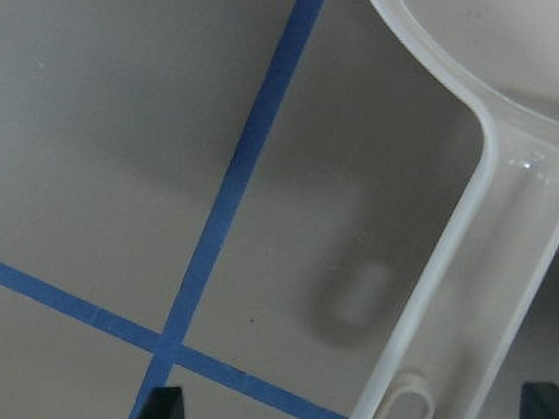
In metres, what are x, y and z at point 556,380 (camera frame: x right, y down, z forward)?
(0.114, 0.071, 0.259)

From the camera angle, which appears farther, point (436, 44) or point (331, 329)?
point (331, 329)

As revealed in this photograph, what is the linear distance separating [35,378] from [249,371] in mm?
97

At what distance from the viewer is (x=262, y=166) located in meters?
0.26

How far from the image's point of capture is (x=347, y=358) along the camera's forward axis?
10.62 inches

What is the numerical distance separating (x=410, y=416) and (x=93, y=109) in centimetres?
18.3

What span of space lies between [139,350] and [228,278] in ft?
0.17

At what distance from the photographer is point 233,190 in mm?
265

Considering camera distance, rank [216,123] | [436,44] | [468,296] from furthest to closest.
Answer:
[216,123], [436,44], [468,296]

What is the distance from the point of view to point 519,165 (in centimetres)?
21.7

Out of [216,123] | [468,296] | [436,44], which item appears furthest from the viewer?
[216,123]

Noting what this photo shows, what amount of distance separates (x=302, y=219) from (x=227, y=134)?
0.148ft

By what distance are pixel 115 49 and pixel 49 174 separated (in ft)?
0.19

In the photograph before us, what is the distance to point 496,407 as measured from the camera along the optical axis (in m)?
0.27

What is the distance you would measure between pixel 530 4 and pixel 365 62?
6.2 cm

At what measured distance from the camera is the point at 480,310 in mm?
218

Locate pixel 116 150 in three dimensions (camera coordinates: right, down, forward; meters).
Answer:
(-0.066, -0.024, 0.268)

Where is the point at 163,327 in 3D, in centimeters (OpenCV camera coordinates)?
(-5.0, 5.1, 27.8)

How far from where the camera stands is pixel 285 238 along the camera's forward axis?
26.5 centimetres

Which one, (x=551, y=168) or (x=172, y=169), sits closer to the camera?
(x=551, y=168)

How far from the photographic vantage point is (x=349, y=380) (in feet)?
0.89

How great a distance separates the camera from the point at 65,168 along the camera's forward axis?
10.73 inches

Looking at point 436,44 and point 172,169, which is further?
point 172,169
